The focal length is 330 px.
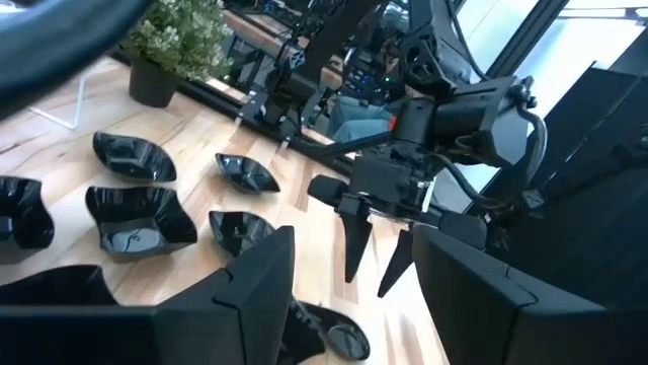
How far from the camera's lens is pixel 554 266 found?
195.4 cm

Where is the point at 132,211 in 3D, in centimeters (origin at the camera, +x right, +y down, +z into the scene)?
(-20.8, 2.7, 34.9)

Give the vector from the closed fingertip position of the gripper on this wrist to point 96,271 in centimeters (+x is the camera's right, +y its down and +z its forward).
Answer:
(-20.0, 5.1, 15.9)

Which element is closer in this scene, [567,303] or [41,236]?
[567,303]

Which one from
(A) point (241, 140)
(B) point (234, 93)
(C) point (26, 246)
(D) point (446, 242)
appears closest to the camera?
(D) point (446, 242)

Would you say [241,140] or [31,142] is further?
[241,140]

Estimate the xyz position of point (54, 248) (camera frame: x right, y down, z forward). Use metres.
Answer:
(-0.244, 0.056, 0.291)

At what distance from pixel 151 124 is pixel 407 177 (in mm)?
434

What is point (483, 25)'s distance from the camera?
3.589 m

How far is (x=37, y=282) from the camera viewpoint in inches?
9.40

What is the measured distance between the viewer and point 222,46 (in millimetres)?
548

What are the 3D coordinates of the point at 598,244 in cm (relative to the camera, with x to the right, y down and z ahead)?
(148.5, 31.9, 176.8)

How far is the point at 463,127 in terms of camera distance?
317mm

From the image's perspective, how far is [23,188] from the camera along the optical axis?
288 mm

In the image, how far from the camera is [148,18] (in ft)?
1.568

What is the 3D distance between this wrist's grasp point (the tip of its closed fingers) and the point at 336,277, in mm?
360

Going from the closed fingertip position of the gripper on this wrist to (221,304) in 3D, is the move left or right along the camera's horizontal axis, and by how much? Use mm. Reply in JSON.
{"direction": "left", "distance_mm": 29}

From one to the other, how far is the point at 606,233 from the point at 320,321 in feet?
6.767

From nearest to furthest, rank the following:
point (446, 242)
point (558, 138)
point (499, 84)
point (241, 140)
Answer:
point (446, 242) < point (499, 84) < point (241, 140) < point (558, 138)

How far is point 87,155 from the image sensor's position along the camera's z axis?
0.406 metres

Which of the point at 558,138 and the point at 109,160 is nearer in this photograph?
the point at 109,160

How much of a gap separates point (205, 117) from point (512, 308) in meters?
0.670

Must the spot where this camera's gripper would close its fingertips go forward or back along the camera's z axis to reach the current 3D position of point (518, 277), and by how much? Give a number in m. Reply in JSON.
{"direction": "back", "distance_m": 0.040}

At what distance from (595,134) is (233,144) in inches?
99.21

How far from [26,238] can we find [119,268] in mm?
74

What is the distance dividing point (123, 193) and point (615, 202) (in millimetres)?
2314

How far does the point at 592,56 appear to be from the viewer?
3.154 m
